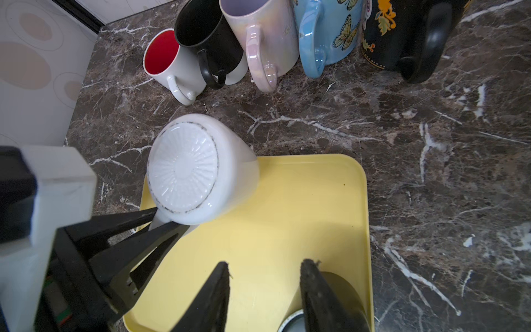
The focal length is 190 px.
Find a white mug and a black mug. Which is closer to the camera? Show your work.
White mug: pixel (203, 174), depth ≈ 15.1 cm
Black mug: pixel (218, 57), depth ≈ 28.1 cm
Comparison: 15.1 < 28.1
Closer: white mug
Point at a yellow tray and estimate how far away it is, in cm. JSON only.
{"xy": [303, 217], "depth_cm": 25.5}
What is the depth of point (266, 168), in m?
0.29
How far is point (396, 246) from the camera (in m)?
0.22
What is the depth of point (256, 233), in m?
0.27
